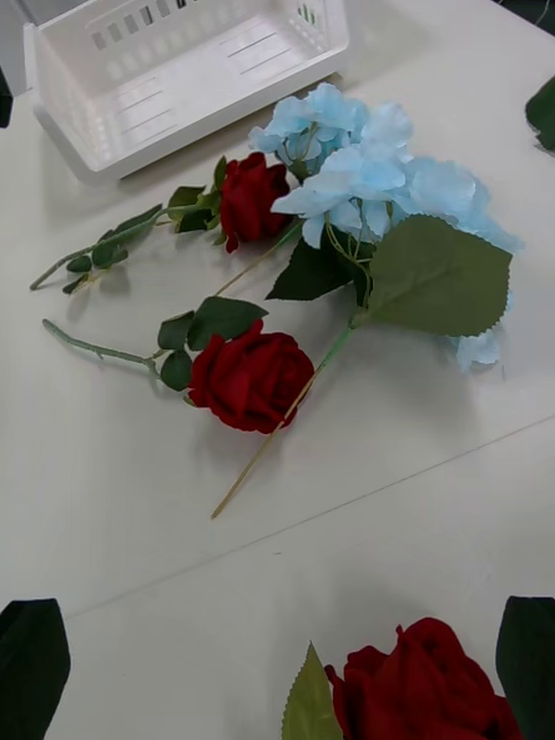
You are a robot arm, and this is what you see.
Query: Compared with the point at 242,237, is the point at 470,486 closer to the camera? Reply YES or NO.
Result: YES
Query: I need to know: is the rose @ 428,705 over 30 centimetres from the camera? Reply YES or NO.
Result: NO
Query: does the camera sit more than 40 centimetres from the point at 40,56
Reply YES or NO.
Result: YES
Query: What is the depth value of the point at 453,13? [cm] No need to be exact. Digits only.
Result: 59
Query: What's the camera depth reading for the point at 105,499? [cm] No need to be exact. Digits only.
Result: 37
